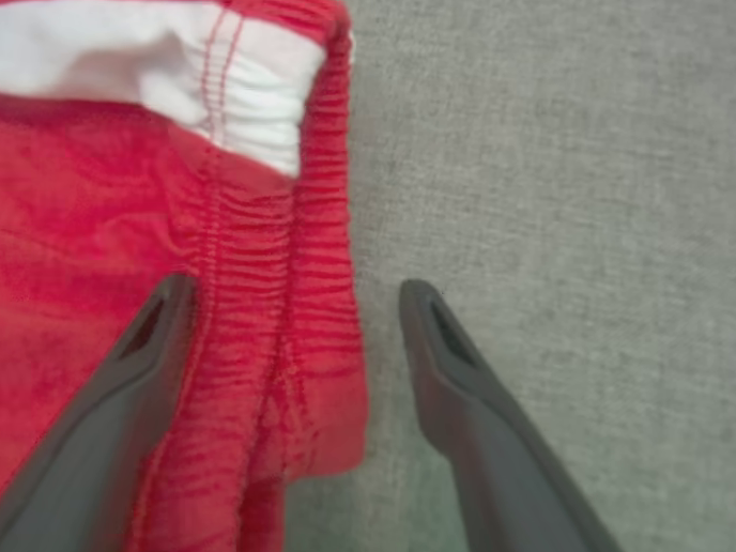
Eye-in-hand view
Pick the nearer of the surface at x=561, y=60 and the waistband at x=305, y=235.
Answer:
The waistband at x=305, y=235.
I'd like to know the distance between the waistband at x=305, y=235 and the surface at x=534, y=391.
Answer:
5.4 cm.
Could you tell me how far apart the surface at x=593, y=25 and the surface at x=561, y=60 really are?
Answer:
1.4 cm.
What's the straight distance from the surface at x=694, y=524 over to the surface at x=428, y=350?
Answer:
6.0 cm.
